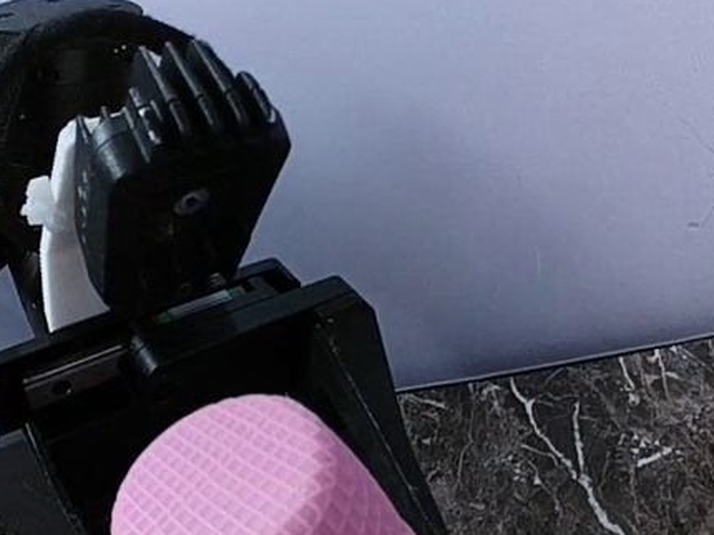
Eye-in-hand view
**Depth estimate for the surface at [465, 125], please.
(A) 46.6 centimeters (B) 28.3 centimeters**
A

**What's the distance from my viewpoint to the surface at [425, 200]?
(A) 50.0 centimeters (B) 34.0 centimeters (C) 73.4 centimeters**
A

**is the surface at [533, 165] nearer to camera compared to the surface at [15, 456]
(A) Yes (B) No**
B

